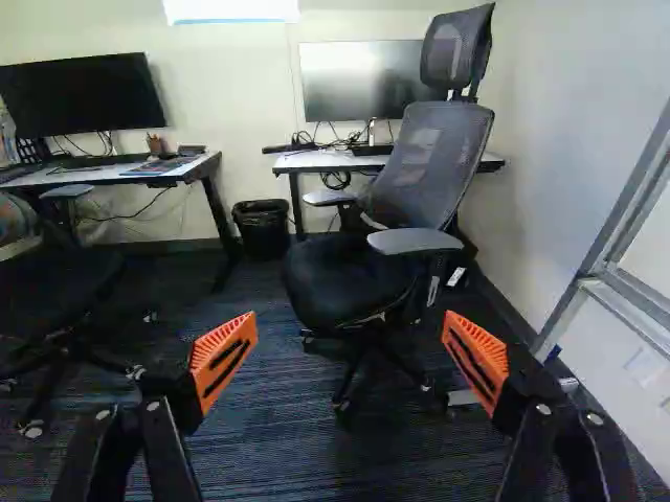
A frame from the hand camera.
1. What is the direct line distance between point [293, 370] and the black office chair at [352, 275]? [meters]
0.59 m
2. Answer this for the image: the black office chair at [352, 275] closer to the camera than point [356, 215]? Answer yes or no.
yes
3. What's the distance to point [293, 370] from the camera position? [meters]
1.14 m
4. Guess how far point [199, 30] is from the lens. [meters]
1.33 m
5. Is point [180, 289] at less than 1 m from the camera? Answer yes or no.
no
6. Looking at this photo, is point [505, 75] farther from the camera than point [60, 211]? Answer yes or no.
yes
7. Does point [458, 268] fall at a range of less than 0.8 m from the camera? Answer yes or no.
no
